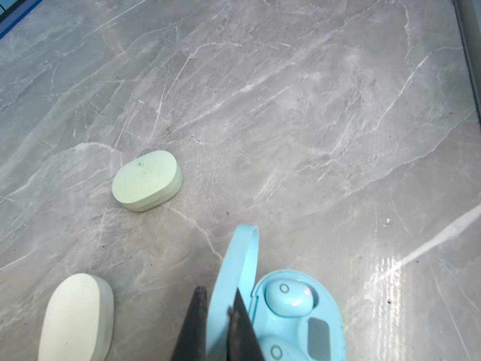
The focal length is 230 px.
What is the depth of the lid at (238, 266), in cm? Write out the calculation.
True size ~ 4.6 cm
Edge pixels: (221, 338), (249, 225)
Apparent size = sqrt((249 - 221)**2 + (338 - 225)**2) = 116 px
Distance from the camera = focal length * true size / apparent size = 230 * 4.6 / 116 = 9.1 cm
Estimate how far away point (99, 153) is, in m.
0.26
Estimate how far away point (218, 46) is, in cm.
31.1
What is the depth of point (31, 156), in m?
0.27
